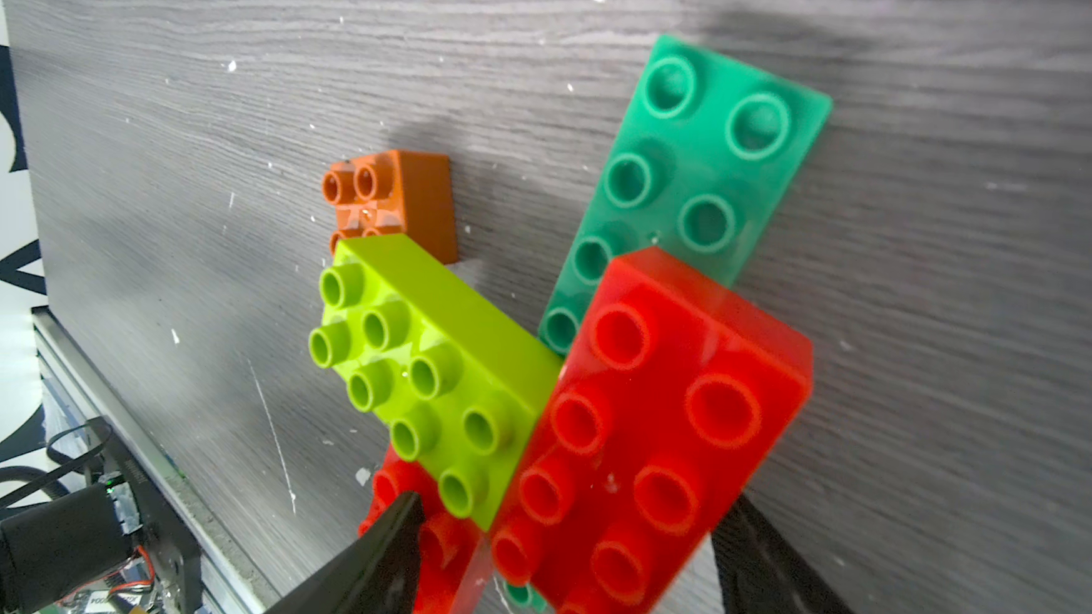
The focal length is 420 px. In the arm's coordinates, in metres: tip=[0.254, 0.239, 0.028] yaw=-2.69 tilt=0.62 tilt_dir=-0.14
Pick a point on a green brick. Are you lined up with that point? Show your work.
Green brick: at (434, 360)
Where the gripper would land if lowered vertically: (579, 508)
Offset right in the picture ≈ -0.021 m
Offset up in the picture ≈ 0.036 m
Picture right, in the arm's axes = (cos(yaw), sin(yaw)) = (cos(-2.69), sin(-2.69)) = (-0.900, -0.436)
Picture up, in the arm's axes = (-sin(yaw), cos(yaw)) = (0.436, -0.900)
Move = offset right × picture right + offset up × picture up = -0.021 × (-0.900, -0.436) + 0.036 × (0.436, -0.900) = (0.035, -0.023) m
Goal = tip + move = (0.254, 0.239) + (0.035, -0.023) = (0.289, 0.216) m
Distance to move = √(0.035² + (-0.023)²) = 0.042 m
Lined up (within 0.02 m)? 0.042 ≥ 0.02, so no
